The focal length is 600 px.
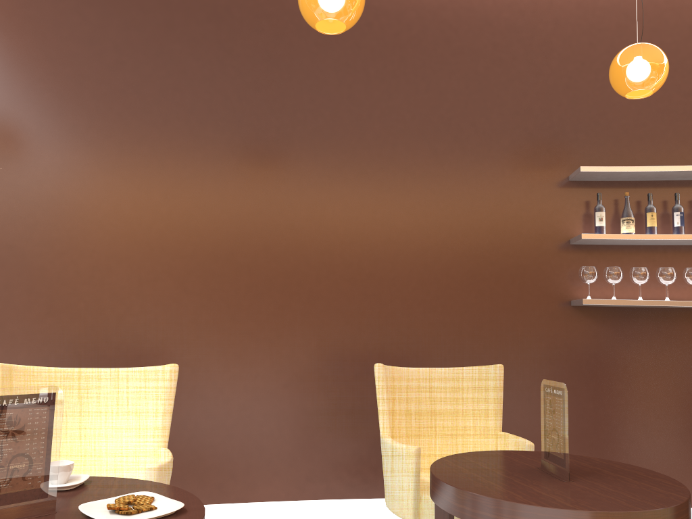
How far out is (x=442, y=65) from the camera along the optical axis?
13.9 feet

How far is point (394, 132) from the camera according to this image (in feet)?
13.6

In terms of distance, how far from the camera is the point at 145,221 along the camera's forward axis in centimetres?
370

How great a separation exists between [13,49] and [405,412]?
3.09 m

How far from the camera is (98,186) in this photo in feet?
11.9

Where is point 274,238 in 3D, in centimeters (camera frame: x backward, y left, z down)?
(-391, 47, -14)

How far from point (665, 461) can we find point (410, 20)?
3430 millimetres

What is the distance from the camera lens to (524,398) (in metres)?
4.00

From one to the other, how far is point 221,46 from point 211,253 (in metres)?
1.37

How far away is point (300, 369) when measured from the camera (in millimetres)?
3856

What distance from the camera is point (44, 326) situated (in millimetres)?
3462

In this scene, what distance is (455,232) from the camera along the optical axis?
13.5 feet

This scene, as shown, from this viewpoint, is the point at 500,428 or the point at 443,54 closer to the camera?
the point at 500,428

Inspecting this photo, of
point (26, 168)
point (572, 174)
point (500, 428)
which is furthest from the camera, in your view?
point (572, 174)

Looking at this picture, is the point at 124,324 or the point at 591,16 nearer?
the point at 124,324

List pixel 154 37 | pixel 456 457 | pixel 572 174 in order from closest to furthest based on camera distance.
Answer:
pixel 456 457, pixel 154 37, pixel 572 174

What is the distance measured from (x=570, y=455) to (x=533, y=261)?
1803 millimetres

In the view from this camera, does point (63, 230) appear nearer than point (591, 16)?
Yes

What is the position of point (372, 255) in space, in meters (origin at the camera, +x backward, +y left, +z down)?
(-4.03, -0.18, -0.03)

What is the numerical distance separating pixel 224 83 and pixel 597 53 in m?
2.62

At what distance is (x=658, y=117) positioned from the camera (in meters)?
4.14

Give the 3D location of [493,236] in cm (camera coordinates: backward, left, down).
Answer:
(-412, -102, -16)

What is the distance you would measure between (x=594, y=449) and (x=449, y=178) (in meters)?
2.04
